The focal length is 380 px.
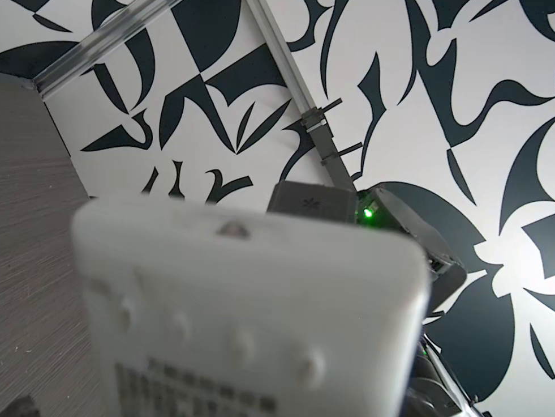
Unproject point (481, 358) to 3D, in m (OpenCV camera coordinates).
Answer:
(0.359, 0.256, 0.770)

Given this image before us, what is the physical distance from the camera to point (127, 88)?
72.9 cm

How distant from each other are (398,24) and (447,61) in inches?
3.96

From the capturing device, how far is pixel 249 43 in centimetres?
70.5

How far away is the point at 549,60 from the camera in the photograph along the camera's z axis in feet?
2.274

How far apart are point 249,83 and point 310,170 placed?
191mm

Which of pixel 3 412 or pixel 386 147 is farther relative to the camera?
pixel 386 147

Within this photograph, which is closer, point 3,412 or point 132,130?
point 3,412

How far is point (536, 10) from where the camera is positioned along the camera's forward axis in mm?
683

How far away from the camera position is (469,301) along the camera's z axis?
0.757 meters

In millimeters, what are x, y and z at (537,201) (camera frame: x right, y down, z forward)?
(425, -10, 726)

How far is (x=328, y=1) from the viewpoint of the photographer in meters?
0.692

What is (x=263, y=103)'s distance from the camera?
2.365 feet

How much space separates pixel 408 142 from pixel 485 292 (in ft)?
0.937

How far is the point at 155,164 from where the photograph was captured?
74.9 cm

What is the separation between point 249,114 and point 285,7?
0.187 metres

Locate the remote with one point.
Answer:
(244, 381)

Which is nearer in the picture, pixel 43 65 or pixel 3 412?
pixel 3 412
